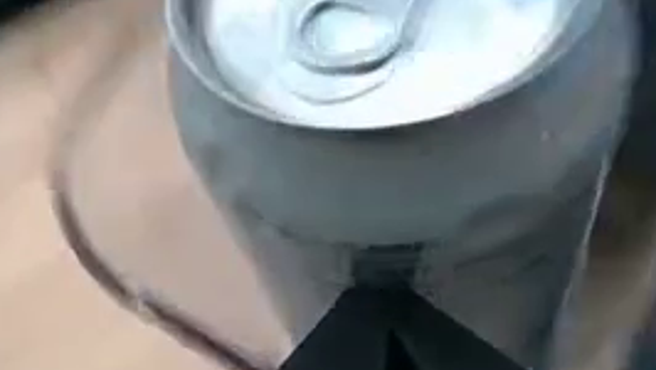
What's the z-distance of the point at (237,292) from the camera? roughly 0.224 m
how far away is the point at (112,242) from the camera in this shot roughly 0.238 m
Along the camera's viewing axis, how much farther is the point at (99,38) than the point at (385,294)? roughly 0.179 m
